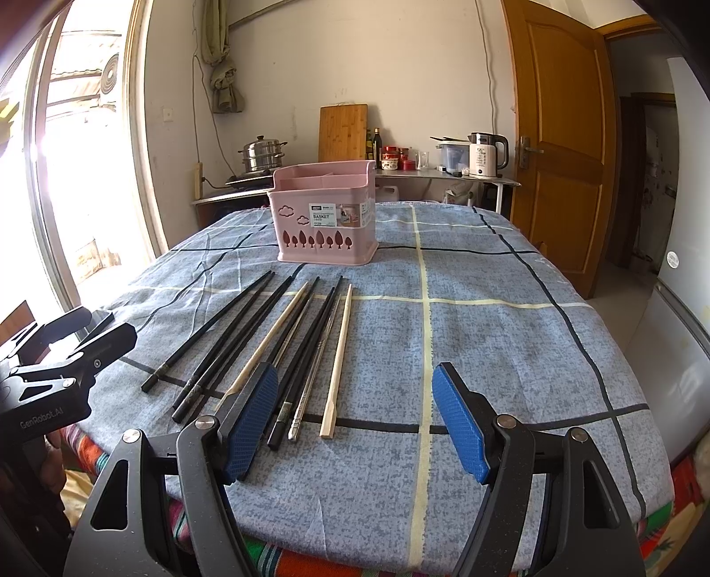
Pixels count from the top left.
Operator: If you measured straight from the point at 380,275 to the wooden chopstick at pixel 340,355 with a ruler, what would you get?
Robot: 149 millimeters
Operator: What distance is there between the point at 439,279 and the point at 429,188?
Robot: 1498 millimeters
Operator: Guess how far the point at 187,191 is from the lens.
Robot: 1303 millimeters
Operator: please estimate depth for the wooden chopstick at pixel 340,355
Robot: 221 millimeters
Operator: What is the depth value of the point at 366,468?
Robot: 138 millimeters
